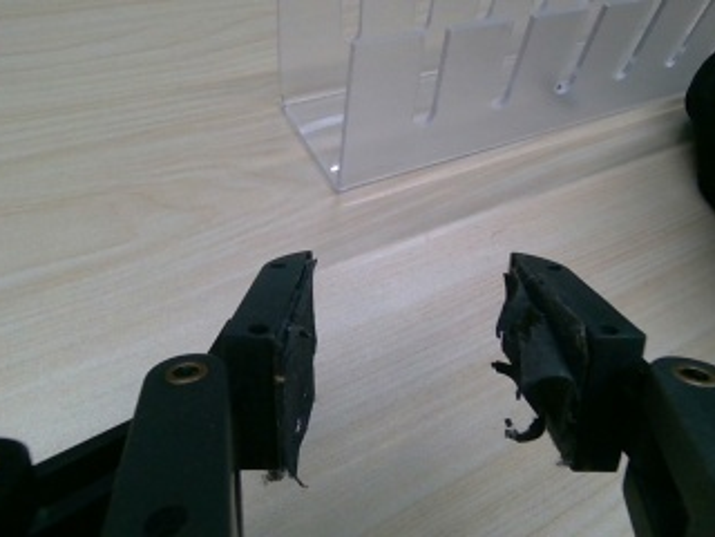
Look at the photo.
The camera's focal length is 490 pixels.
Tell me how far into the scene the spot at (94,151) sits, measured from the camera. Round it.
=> about 21 centimetres
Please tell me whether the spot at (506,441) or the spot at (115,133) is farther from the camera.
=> the spot at (115,133)
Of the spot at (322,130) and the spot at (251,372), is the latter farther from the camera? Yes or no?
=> no
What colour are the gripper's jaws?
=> Black
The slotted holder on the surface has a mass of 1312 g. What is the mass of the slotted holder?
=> 1312 g
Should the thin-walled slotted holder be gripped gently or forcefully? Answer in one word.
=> Gently
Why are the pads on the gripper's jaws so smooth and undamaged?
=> They aren't; the pads on the jaws are torn and ragged.
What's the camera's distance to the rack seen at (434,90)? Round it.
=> about 18 centimetres
